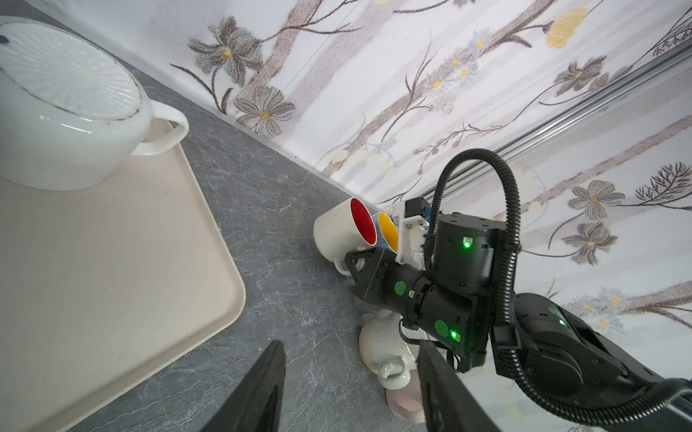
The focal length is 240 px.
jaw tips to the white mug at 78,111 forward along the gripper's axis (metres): 0.12
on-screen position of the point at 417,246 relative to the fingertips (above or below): above
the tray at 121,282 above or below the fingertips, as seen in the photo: above
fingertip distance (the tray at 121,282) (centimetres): 23
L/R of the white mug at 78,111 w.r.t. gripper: left
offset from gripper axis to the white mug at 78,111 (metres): 0.18 to the left, 0.07 up
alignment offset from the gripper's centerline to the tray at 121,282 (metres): 0.20 to the left, 0.06 down
